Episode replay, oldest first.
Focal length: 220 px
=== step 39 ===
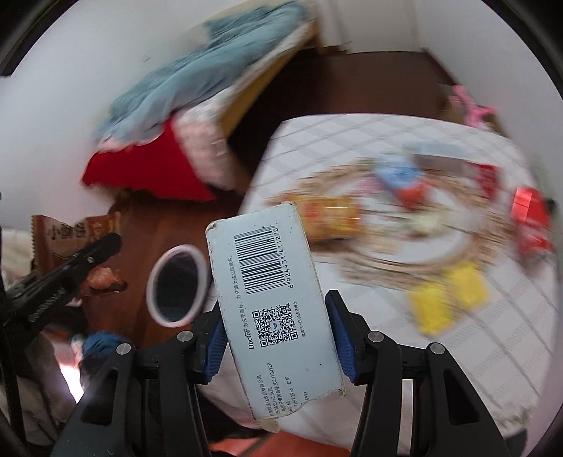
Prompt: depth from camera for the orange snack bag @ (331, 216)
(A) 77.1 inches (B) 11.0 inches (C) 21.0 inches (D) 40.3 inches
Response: B

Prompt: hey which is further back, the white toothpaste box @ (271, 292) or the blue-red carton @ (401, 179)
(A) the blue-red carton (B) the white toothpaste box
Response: A

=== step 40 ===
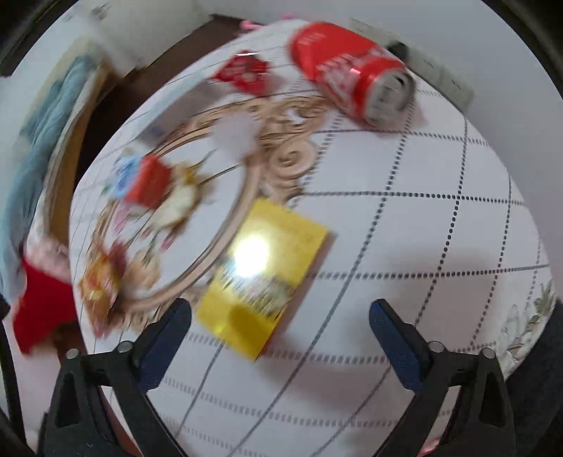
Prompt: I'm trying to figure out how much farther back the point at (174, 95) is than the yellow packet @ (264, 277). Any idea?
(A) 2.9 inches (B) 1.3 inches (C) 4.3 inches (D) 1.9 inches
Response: D

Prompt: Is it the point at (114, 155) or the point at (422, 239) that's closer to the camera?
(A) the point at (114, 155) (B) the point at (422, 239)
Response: B

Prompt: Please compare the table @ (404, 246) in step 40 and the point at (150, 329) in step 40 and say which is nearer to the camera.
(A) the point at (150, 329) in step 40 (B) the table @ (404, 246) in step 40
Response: A

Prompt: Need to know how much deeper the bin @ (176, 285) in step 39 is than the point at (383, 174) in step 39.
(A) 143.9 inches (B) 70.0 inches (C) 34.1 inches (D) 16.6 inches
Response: D

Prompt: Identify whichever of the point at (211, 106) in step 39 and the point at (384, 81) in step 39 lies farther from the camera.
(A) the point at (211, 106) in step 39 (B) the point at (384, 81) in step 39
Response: B

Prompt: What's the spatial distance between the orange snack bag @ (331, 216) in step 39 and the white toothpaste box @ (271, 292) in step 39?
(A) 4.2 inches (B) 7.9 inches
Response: B

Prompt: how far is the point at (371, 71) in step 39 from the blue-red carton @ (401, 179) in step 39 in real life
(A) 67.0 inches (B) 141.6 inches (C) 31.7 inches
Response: A

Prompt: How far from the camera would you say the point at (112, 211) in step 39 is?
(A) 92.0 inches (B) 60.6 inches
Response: B

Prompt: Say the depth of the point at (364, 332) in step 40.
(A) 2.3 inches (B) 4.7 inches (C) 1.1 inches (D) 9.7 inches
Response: B

